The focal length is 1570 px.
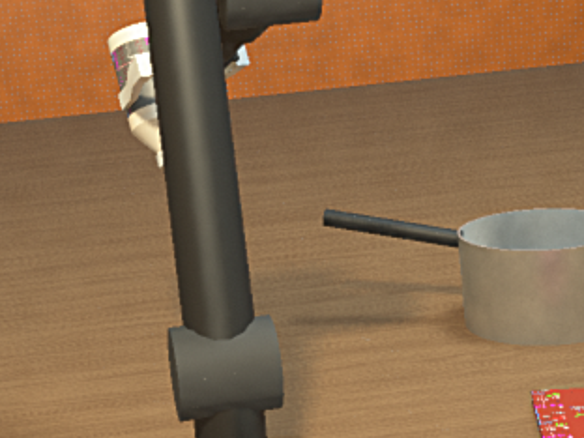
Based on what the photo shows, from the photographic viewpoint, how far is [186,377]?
4.122 feet

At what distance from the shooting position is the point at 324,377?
1795 millimetres

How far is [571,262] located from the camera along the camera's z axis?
1.819m

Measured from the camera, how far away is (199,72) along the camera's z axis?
1.274m

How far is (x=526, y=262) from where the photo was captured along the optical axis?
1.822 m

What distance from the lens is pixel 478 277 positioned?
1870mm

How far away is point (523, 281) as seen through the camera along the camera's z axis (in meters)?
1.830

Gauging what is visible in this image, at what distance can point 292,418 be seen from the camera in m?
1.677

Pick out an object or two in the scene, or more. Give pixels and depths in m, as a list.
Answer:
- pot (528, 281): 1.828 m
